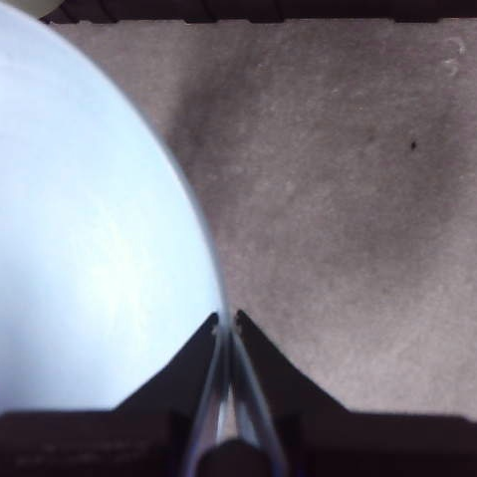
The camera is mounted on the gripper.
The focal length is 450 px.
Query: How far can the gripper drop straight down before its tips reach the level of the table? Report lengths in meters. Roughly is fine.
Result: About 0.16 metres.
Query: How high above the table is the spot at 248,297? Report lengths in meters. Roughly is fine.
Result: About 0.00 metres.
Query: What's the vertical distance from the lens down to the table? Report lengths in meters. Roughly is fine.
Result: About 0.28 metres.
